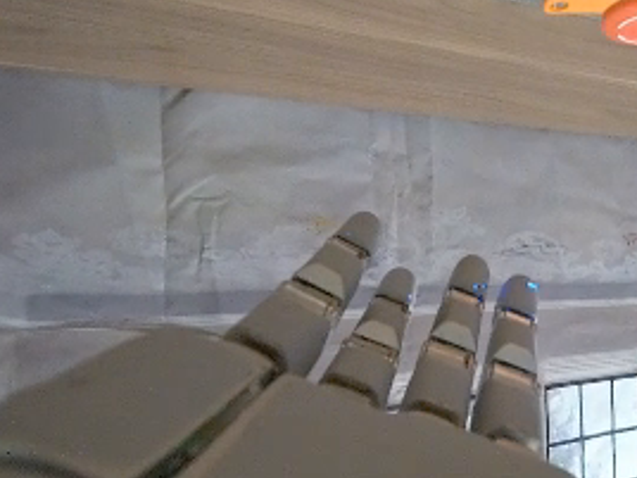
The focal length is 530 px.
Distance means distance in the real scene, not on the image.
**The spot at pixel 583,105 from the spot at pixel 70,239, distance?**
52.1 centimeters

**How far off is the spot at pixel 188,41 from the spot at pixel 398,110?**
23.1 centimeters

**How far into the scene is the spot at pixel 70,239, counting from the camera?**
53.1 centimeters

